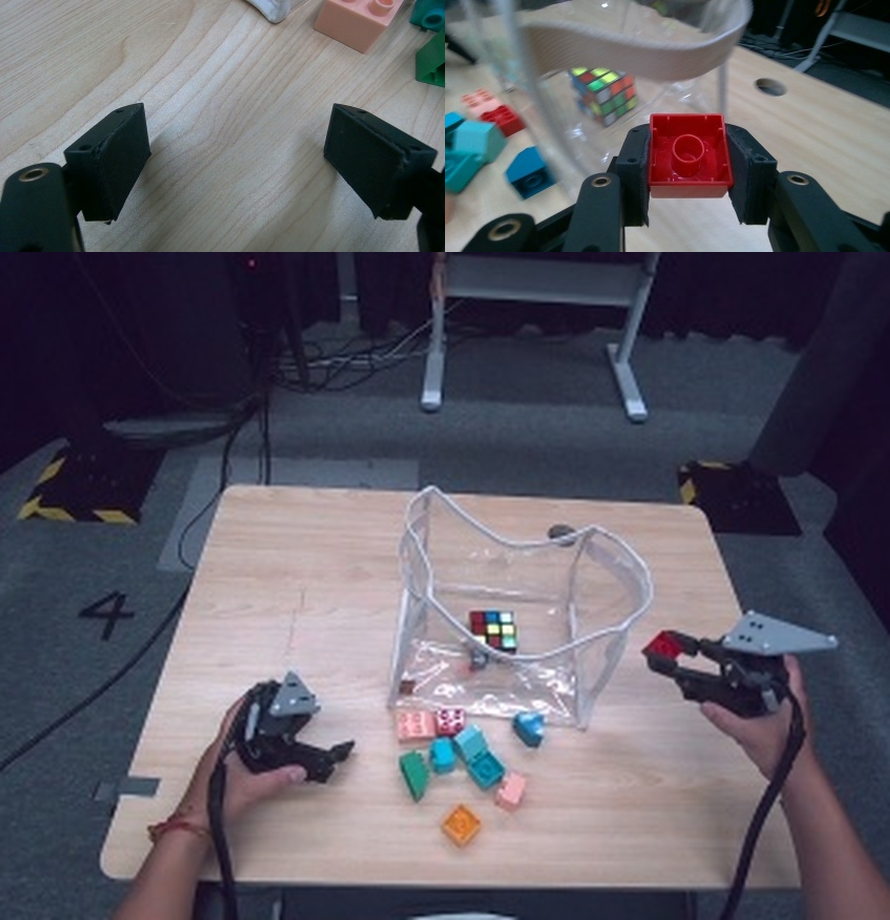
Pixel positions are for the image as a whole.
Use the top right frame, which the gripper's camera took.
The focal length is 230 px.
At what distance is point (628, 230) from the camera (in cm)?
20.0

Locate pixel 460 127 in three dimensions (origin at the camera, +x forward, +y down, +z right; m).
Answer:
(0.229, 0.001, -0.209)

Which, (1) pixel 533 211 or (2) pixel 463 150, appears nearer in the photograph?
(1) pixel 533 211

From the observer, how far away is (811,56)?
1734 millimetres

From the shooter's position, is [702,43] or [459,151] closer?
[702,43]

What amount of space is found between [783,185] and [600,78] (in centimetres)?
23.3

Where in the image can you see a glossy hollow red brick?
(689, 155)

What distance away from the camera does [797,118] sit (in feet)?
1.057

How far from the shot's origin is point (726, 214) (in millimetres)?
215

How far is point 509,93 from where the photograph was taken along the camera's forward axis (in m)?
0.319

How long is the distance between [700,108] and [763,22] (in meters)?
2.157

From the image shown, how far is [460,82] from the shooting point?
33.5 centimetres

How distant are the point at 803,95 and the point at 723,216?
26.1 cm

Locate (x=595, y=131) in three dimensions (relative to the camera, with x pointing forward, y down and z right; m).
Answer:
(0.279, 0.007, -0.087)

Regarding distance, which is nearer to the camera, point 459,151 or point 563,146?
point 563,146

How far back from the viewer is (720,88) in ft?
0.873

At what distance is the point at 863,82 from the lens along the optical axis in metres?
1.655

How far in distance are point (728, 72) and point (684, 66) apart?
307 mm
